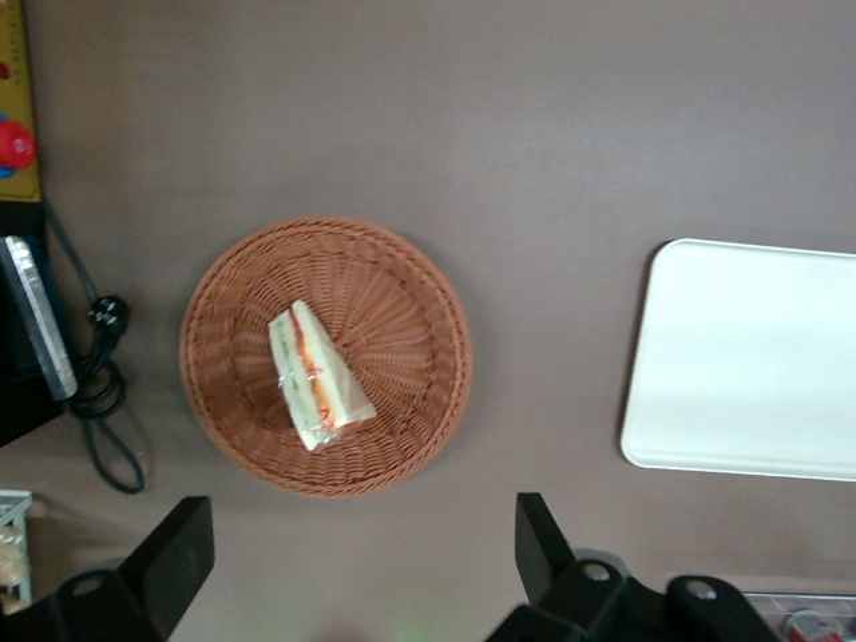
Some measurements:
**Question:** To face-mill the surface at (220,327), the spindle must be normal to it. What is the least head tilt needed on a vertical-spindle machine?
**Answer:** 57 degrees

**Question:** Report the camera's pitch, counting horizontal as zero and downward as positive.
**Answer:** 78 degrees

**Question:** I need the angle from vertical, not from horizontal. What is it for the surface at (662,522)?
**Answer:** 90 degrees

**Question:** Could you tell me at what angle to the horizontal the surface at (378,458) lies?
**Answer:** 55 degrees

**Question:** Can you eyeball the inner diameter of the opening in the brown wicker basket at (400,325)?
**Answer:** 27.2cm

